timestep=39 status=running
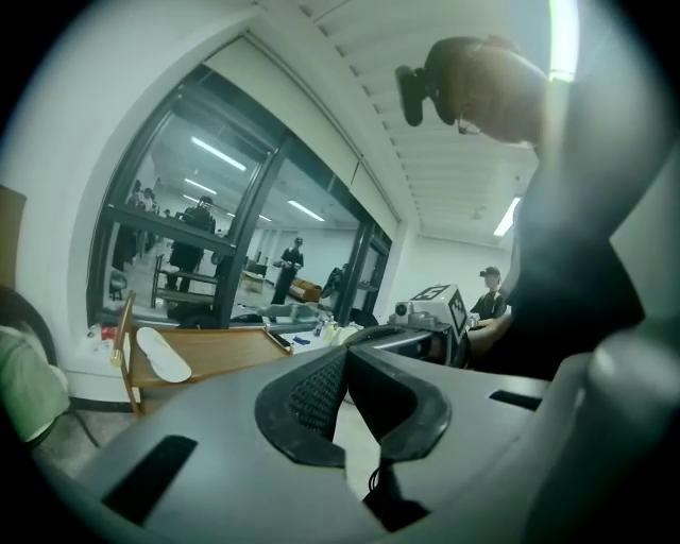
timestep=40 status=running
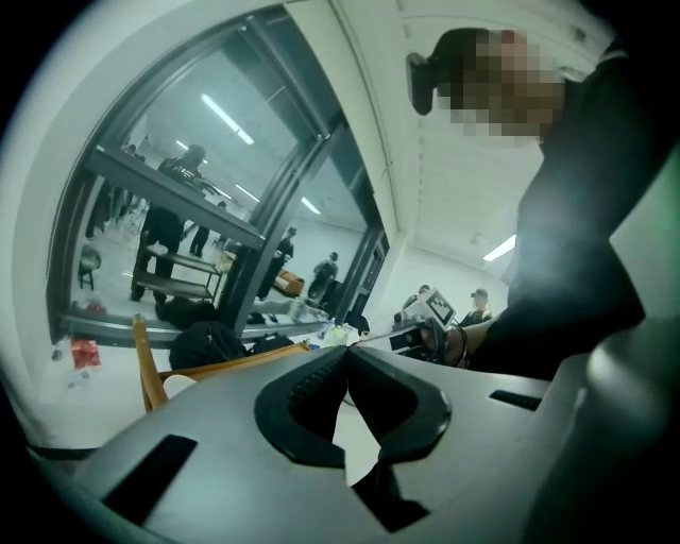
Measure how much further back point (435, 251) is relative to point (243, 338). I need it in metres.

Estimated 2.75 m.

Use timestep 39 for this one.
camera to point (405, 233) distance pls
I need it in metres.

Estimated at 3.08 m.

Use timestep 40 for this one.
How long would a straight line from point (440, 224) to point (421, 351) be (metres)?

It comes to 3.39 m.

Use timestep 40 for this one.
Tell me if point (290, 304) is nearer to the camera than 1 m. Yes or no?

No.

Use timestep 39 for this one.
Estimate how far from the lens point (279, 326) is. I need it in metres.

1.54 m or so.

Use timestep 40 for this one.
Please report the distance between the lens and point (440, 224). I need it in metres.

2.87 m from the camera.

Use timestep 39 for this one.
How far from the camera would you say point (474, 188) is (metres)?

I'd say 1.84 m.

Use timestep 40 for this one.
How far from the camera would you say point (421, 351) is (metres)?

Point (421, 351) sits about 0.23 m away.

